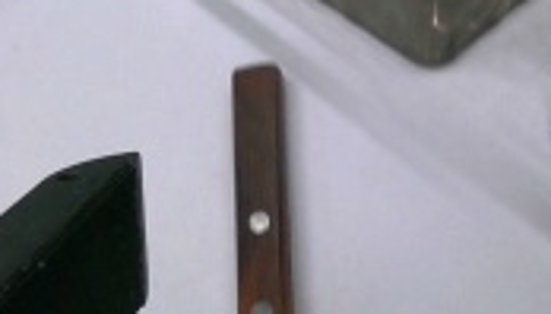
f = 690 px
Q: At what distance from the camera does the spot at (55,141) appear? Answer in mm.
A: Roughly 235 millimeters.
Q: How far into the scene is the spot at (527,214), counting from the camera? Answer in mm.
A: Roughly 187 millimeters.
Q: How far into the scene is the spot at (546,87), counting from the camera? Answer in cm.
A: Roughly 21.3 centimeters.
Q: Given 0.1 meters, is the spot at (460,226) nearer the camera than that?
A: No.
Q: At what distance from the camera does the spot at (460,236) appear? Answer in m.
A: Roughly 0.187 meters.
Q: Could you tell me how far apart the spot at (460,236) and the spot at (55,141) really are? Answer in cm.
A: Roughly 13.5 centimeters.
